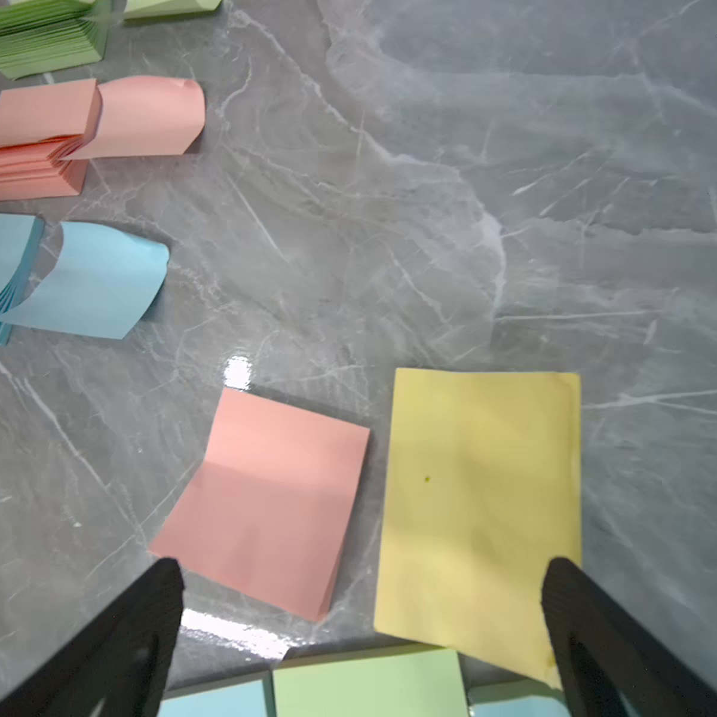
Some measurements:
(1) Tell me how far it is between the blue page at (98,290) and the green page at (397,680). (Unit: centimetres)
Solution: 23.6 cm
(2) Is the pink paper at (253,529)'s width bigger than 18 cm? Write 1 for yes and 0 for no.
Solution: 0
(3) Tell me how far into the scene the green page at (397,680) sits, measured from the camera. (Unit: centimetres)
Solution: 15.9 cm
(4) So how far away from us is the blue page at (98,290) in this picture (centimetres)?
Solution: 22.9 cm
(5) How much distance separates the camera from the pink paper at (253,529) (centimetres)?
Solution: 17.6 cm
